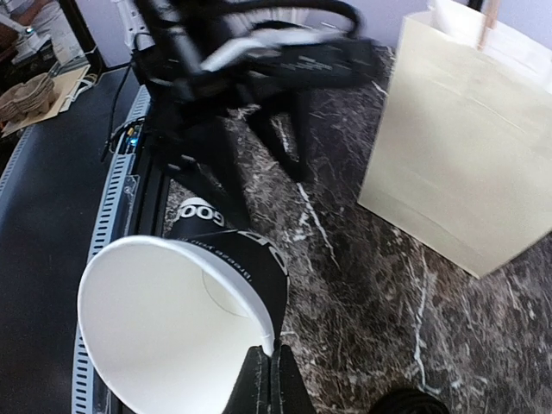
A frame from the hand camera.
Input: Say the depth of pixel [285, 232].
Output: About 0.395 meters.
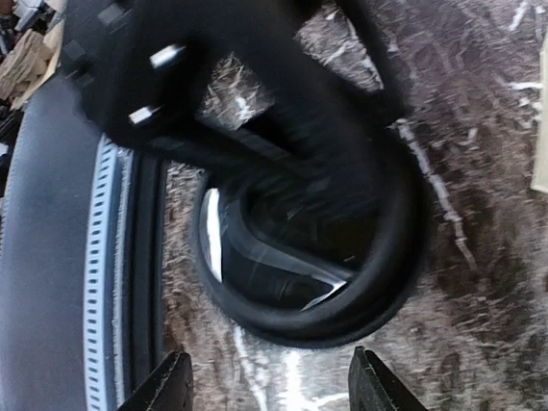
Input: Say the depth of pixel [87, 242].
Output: About 0.335 meters.
